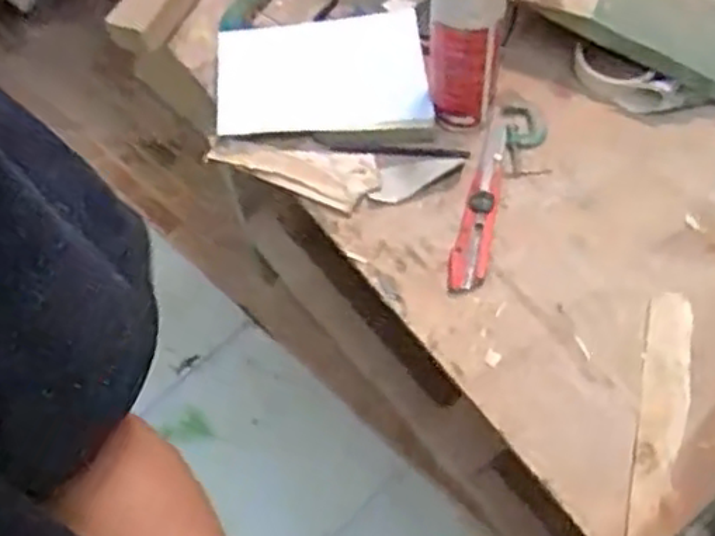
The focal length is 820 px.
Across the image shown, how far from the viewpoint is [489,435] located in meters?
1.152

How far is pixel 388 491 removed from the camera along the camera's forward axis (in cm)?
134.9

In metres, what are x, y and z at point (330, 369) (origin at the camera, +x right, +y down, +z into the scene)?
(-0.047, 0.180, 1.445)

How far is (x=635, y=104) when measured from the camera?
81.6cm

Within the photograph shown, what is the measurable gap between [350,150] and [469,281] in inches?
7.34

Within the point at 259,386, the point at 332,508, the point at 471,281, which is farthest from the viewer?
the point at 259,386

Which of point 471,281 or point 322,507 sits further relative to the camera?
point 322,507

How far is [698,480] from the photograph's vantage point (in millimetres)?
621

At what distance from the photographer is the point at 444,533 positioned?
4.232 feet

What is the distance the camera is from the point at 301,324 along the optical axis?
1.439 m

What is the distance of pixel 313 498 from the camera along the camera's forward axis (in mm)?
1376

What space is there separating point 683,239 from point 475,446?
52.6 cm

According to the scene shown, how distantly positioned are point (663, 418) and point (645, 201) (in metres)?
0.224

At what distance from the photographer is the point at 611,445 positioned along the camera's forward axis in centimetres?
64.3

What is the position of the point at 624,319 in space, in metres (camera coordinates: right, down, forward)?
(0.234, 0.045, 0.703)

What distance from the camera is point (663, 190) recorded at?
2.532ft

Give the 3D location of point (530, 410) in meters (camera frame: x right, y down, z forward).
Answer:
(0.143, 0.118, 0.671)

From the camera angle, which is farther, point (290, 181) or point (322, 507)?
point (322, 507)

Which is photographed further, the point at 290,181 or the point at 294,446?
the point at 294,446

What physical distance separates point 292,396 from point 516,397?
0.840 meters

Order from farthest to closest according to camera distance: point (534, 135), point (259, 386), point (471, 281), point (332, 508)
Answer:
point (259, 386)
point (332, 508)
point (534, 135)
point (471, 281)

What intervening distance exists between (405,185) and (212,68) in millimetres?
240

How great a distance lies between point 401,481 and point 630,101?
774 millimetres
